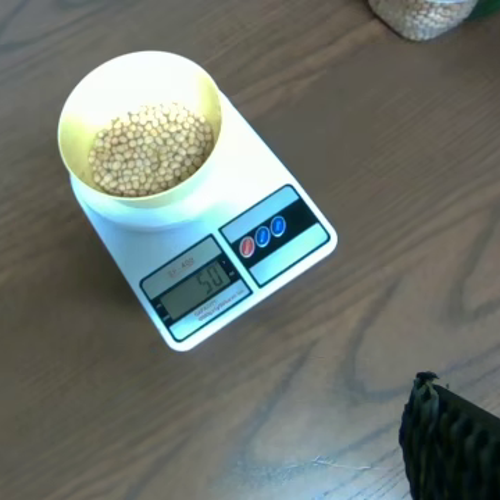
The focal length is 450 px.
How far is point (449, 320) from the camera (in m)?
0.325
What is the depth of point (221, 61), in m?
0.423
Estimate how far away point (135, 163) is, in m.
0.339
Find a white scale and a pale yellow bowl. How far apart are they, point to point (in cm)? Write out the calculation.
White scale: pixel (207, 265), depth ≈ 34.0 cm
Pale yellow bowl: pixel (142, 78), depth ≈ 34.3 cm
Difference in the image plane ≈ 15.1 cm
Depth difference = 34.3 - 34.0 = 0.3 cm
Total distance = √(difference in the image plane² + depth difference²) = √(15.1² + 0.3²) = 15.1 cm
